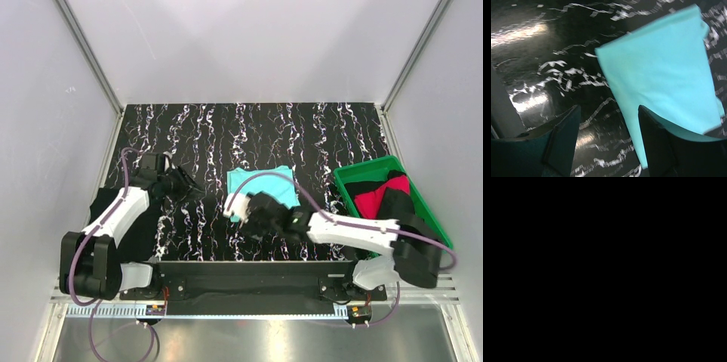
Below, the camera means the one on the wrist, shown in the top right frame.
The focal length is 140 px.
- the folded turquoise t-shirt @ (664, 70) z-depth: 24 cm
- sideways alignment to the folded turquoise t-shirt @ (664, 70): right: 9 cm
